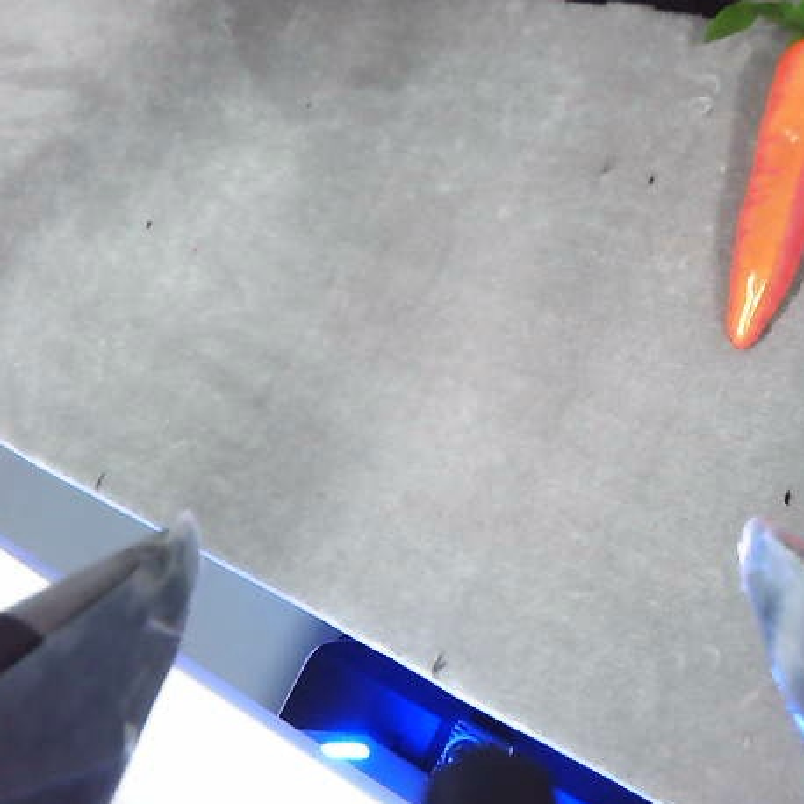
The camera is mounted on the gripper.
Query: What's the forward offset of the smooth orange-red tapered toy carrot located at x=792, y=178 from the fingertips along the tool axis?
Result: 22.7 cm.
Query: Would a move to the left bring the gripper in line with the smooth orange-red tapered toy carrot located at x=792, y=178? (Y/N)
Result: N.
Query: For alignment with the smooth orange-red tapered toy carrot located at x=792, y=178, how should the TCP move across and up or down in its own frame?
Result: Right 13.3 cm / up 3.4 cm.
